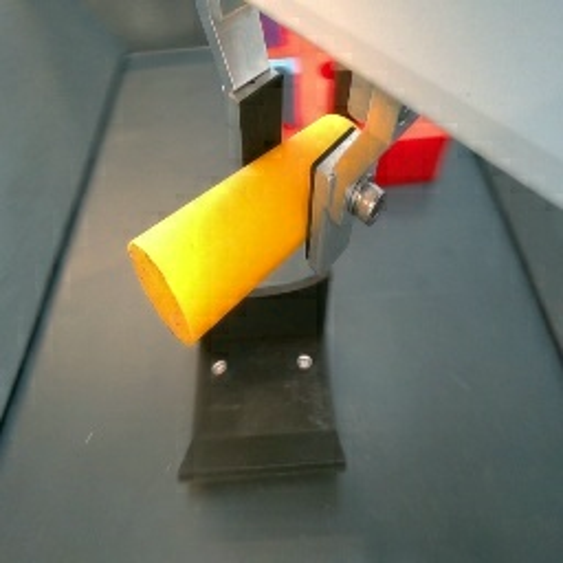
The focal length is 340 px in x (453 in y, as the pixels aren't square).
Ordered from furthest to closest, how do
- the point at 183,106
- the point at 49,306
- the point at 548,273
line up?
1. the point at 183,106
2. the point at 49,306
3. the point at 548,273

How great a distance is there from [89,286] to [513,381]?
0.416 m

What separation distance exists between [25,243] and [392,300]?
381mm

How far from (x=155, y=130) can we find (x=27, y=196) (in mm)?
170

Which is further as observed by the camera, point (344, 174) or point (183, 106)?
point (183, 106)

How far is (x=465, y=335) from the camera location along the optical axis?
319 mm

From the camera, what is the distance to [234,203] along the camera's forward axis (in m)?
0.120

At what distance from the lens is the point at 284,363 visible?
0.308 metres

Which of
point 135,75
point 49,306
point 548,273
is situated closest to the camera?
point 548,273

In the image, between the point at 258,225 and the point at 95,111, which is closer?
the point at 258,225

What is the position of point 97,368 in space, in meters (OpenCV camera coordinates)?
(-0.167, 0.061, 0.321)

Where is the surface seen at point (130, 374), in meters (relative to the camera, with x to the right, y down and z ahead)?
(-0.134, 0.065, 0.317)

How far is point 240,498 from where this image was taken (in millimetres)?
268

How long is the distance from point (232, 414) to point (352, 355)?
0.116 m

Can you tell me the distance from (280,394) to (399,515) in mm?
114

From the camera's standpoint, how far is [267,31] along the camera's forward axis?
0.451 meters

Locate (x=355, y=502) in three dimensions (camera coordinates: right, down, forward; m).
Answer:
(0.062, 0.128, 0.263)

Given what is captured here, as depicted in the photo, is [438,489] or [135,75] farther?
[135,75]

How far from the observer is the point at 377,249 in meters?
0.368

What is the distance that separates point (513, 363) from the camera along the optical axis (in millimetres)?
305

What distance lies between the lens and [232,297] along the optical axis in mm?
117

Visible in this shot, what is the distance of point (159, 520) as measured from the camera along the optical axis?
26.3 cm

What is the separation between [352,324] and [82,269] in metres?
0.292
